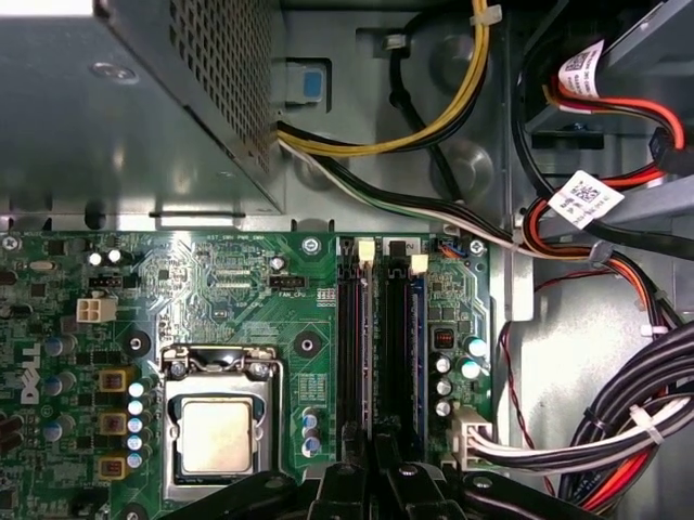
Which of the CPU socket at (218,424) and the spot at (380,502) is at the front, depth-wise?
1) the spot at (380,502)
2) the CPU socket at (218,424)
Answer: 1) the spot at (380,502)
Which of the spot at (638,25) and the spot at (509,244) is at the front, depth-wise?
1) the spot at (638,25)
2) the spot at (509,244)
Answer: 1) the spot at (638,25)
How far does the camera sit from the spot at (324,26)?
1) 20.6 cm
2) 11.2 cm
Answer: 1) 20.6 cm
